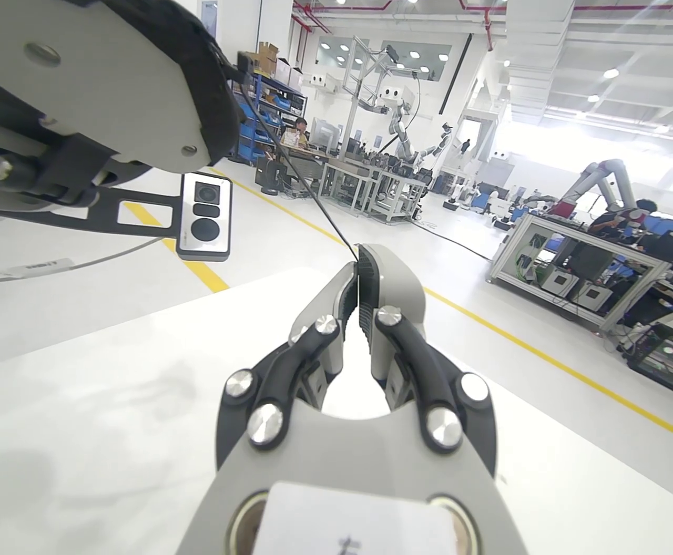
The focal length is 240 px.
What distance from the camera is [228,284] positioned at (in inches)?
59.92

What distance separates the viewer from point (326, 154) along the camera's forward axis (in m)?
4.152

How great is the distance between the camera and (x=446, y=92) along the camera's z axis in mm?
5361

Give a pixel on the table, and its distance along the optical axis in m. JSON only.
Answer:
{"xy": [131, 393], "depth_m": 0.267}

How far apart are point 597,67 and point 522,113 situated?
1.491 meters

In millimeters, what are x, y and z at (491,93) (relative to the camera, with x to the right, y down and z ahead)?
(3137, -3867, 5468)

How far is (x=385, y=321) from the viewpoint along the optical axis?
84mm

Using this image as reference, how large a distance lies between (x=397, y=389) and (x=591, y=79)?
7281 millimetres

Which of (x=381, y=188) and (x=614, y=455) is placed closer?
(x=614, y=455)

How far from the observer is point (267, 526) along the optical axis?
4.2 centimetres

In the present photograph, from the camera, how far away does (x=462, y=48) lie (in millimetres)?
5078

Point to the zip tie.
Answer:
(322, 207)

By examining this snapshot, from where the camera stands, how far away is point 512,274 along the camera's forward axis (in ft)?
9.613

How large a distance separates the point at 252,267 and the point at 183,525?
1.695 metres

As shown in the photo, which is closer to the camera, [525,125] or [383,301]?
[383,301]

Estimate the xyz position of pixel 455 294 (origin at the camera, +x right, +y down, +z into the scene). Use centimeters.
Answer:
(101.9, 35.5, 241.2)

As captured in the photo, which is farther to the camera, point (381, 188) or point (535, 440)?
point (381, 188)

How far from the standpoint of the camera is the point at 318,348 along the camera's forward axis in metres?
0.074

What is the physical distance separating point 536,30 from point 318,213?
4414 mm
